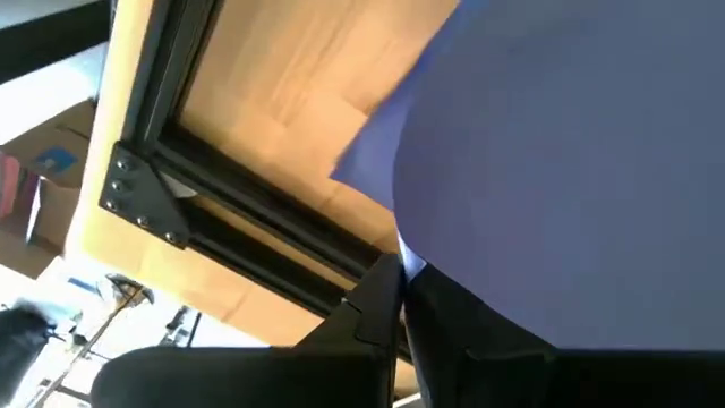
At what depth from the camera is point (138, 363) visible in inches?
1.33

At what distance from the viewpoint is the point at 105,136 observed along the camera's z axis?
8.13 inches

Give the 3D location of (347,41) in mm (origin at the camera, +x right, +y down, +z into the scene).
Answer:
(-8, -74, 164)

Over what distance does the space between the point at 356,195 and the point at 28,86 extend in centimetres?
128.8

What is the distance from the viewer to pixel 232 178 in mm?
214

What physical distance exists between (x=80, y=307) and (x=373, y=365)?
6.531ft

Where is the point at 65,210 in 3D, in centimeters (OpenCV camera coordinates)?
(-78.5, 1.0, 94.8)

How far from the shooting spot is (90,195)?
25.2 cm

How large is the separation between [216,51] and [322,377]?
18.2 cm

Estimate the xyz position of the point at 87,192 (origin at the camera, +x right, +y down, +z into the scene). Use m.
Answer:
(-0.192, -0.010, 0.251)

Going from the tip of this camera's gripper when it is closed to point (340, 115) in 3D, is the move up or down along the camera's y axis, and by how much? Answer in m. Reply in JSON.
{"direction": "up", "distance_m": 0.066}

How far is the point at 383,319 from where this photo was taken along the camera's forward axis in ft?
0.22

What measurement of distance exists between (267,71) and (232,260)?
0.14m

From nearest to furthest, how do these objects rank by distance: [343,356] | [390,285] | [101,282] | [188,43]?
1. [343,356]
2. [390,285]
3. [188,43]
4. [101,282]

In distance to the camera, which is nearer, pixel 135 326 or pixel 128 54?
pixel 128 54

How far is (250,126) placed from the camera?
0.663ft

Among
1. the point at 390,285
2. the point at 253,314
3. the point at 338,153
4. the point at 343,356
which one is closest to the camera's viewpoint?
the point at 343,356

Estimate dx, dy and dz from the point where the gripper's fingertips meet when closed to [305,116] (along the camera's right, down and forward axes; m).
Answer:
(-0.042, -0.066, 0.083)

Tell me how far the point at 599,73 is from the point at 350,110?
111 mm

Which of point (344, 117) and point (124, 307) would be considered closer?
point (344, 117)

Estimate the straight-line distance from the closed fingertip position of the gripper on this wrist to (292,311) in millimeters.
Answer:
227

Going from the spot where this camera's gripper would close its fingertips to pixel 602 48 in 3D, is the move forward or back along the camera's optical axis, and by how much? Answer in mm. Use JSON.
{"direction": "forward", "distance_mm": 35}

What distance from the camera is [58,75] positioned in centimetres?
100.1

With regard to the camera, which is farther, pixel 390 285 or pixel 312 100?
pixel 312 100

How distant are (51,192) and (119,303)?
765 mm

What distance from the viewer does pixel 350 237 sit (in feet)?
0.79

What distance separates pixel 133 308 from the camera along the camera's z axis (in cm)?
149.5
